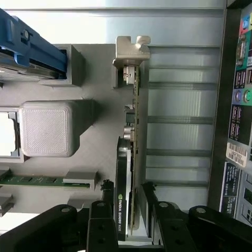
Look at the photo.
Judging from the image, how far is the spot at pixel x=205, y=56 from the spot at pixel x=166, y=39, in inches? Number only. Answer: 1.9
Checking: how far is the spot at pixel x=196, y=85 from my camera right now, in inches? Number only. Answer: 9.4
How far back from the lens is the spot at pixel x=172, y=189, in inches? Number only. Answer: 10.2
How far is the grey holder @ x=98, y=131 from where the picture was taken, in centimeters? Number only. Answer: 24.4
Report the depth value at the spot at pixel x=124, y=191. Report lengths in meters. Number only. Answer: 0.175
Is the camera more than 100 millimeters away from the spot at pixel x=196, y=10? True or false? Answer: true
